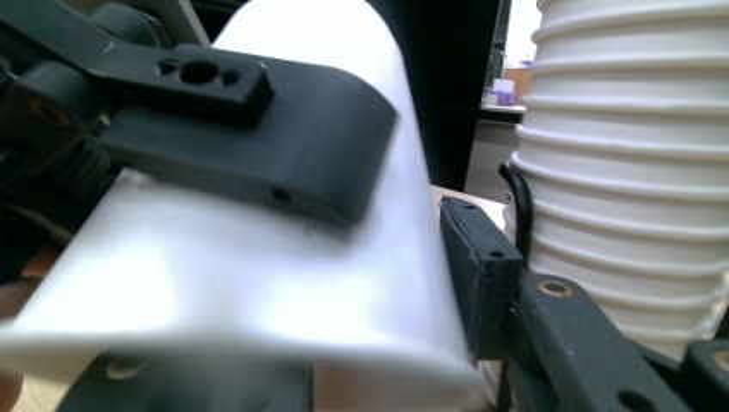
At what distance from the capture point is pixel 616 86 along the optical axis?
0.401 ft

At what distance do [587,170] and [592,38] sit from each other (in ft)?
0.148

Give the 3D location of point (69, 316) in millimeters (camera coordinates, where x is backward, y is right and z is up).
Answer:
(-52, -41, -15)

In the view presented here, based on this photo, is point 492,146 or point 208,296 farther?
point 492,146

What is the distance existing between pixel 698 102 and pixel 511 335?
0.097 m

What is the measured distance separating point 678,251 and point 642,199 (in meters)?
0.022

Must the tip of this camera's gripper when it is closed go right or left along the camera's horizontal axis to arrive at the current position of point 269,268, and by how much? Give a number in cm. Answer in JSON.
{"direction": "left", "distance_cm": 2.3}

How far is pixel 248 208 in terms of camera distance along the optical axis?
0.060 metres

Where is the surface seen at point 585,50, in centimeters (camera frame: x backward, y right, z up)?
(-12.9, 7.8, 5.5)

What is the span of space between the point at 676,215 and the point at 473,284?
0.092m

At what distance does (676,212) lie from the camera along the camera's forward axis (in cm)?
12.3

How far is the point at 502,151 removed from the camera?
1.571 meters

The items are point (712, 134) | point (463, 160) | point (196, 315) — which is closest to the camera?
point (196, 315)

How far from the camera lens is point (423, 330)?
0.064m

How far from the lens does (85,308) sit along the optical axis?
0.052m

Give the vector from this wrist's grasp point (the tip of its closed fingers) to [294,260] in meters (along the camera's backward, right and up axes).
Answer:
(0.054, -0.020, 0.000)

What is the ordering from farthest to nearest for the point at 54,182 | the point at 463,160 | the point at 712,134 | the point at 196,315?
1. the point at 463,160
2. the point at 712,134
3. the point at 54,182
4. the point at 196,315

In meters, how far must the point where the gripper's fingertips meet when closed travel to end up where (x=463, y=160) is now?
1.524

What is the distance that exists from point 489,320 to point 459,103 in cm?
154.3

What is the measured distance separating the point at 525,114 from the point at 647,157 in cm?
5.2

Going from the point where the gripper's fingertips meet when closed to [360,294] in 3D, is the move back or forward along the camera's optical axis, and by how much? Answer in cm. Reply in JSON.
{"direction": "back", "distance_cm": 5.3}

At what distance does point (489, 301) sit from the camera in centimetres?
7.9

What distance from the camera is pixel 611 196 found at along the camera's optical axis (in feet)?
0.422

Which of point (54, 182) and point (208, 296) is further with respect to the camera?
point (54, 182)

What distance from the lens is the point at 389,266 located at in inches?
2.56

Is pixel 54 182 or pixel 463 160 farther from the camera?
pixel 463 160

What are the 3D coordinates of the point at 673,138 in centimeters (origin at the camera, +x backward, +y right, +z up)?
(-11.7, 9.8, 2.2)
